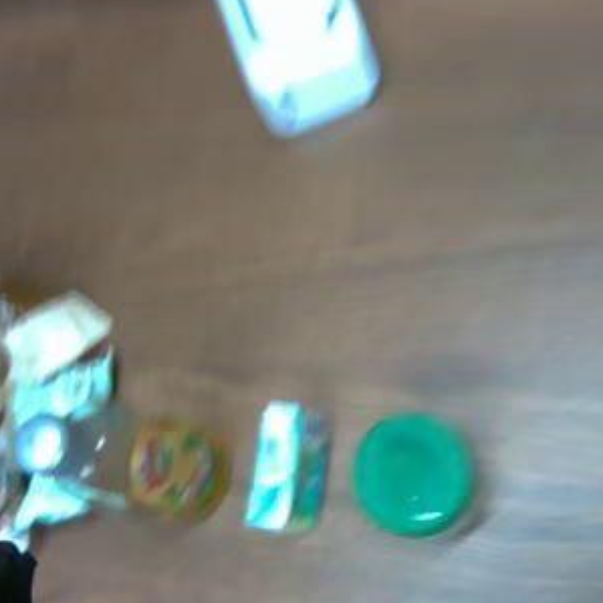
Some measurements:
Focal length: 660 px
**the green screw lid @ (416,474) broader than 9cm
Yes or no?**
No.

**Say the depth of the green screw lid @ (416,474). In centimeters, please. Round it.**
35cm.

